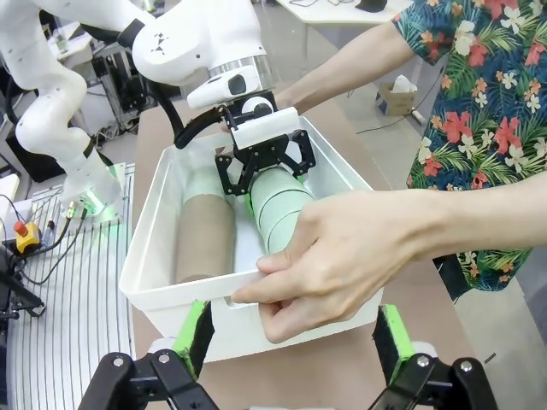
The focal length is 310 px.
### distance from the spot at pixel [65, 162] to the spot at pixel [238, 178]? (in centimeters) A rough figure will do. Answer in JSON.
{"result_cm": 55}

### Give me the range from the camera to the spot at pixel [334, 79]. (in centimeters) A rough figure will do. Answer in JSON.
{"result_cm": 51}

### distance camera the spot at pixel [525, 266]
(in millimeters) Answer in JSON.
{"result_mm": 1496}

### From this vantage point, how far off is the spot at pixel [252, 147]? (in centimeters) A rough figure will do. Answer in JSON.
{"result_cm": 40}

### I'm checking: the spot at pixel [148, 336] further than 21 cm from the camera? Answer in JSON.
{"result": true}

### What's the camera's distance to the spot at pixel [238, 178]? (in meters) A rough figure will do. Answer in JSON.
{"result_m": 0.46}

